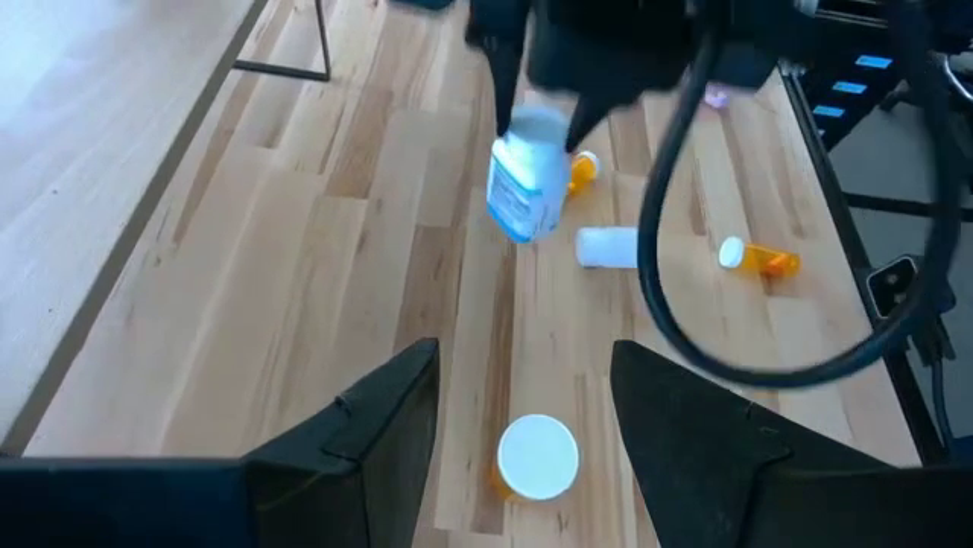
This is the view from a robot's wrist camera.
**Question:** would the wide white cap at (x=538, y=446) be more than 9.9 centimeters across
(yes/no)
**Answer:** No.

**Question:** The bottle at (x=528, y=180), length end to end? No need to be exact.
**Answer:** 10 centimeters.

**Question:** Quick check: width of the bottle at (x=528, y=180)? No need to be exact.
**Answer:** 5 centimeters.

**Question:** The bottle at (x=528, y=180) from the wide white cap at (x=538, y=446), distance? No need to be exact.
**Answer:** 16 centimeters.

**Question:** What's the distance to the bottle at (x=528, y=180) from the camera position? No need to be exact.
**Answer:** 31 centimeters.

